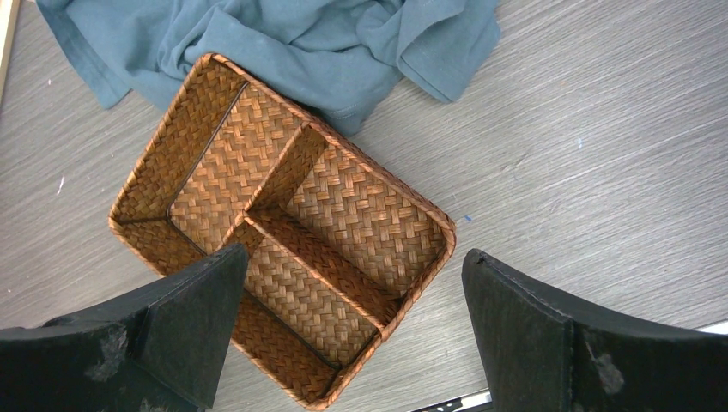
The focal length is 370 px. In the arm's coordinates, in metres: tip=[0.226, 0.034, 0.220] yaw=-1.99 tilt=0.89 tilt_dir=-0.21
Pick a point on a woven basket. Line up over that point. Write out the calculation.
Woven basket: pixel (249, 176)
Spot straight below the gripper: (408, 226)
Offset right in the image ≈ -0.166 m
Offset up in the image ≈ 0.051 m
Image right, in the arm's axes = (cos(yaw), sin(yaw)) = (cos(-1.99), sin(-1.99)) = (-0.407, -0.913)
Image up, in the arm's axes = (-sin(yaw), cos(yaw)) = (0.913, -0.407)
Move = offset right · image right + offset up · image up = -0.166 · (-0.407, -0.913) + 0.051 · (0.913, -0.407) = (0.114, 0.131) m
Target = tip + move = (0.226, 0.034) + (0.114, 0.131) = (0.340, 0.165) m
Distance to move = √(0.114² + 0.131²) = 0.174 m
Lined up to begin with (within 0.02 m)? 0.174 ≥ 0.02, so no
